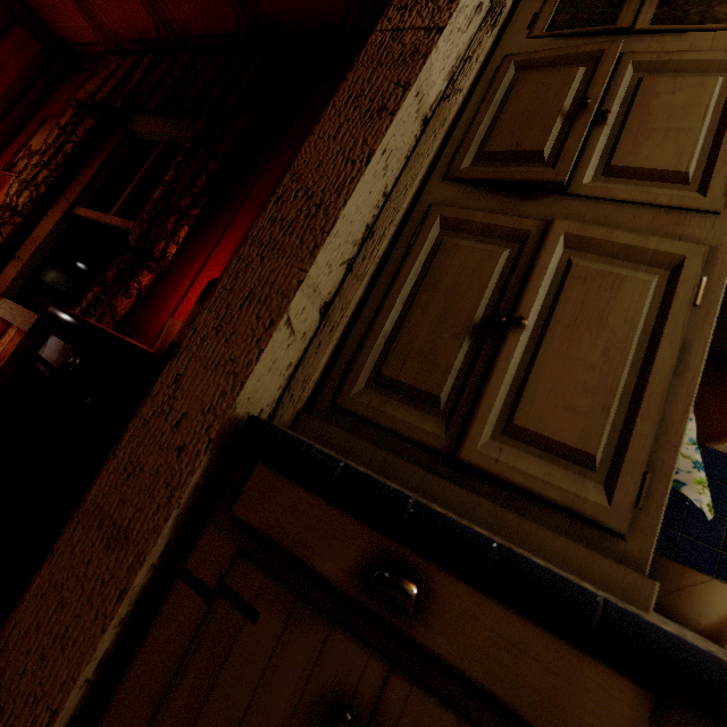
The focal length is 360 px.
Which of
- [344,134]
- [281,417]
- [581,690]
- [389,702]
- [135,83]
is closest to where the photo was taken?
[581,690]

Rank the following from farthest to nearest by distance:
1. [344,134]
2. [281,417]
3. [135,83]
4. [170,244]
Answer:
[135,83], [170,244], [344,134], [281,417]

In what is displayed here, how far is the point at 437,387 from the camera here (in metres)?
0.78

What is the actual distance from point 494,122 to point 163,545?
1.30 metres

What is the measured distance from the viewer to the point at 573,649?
44cm

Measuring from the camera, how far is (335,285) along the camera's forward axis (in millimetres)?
892

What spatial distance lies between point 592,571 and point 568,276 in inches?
21.9

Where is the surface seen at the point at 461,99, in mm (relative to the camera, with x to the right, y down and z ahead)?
(290, -780, 1073)

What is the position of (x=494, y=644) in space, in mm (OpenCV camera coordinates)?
(168, 359, 464)

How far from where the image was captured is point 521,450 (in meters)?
0.69

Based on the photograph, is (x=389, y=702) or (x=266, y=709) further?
(x=266, y=709)

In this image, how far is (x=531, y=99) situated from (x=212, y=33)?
267cm

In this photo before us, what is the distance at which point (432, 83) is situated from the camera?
98 cm

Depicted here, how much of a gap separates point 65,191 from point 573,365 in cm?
331

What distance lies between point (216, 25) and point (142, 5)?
2.08 ft

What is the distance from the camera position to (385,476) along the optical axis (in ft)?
2.43

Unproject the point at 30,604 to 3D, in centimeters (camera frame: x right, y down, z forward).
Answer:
(-63, 46, 69)

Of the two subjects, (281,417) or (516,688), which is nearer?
(516,688)

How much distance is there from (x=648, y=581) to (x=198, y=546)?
75cm

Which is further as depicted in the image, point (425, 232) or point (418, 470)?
point (425, 232)

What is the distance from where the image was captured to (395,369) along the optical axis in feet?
2.69

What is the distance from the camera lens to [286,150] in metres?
2.05

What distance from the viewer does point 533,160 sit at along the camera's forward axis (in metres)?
0.91
